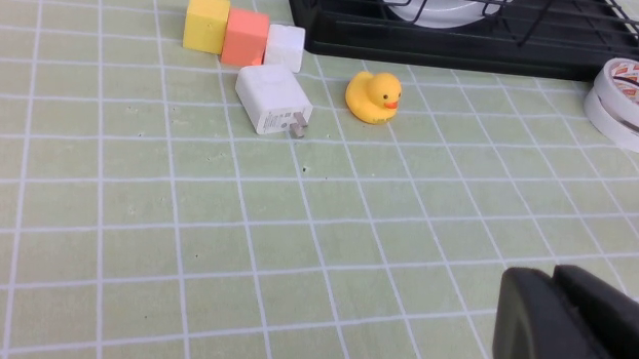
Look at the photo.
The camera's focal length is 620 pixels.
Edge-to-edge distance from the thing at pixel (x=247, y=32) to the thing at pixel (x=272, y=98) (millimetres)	26
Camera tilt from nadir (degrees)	44
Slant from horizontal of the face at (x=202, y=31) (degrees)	87
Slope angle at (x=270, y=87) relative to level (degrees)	1
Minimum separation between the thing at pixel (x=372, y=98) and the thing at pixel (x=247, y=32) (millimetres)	77
